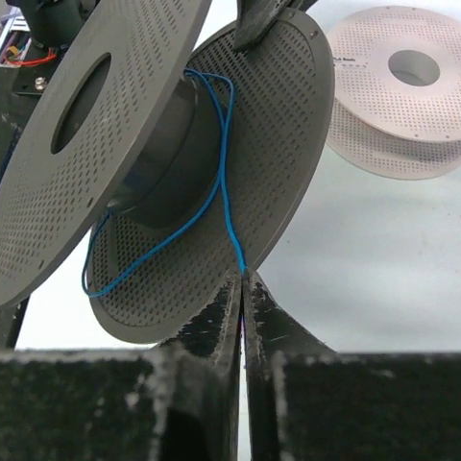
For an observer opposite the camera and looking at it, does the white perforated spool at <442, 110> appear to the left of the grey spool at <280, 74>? yes
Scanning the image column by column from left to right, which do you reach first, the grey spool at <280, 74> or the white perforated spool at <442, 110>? the grey spool
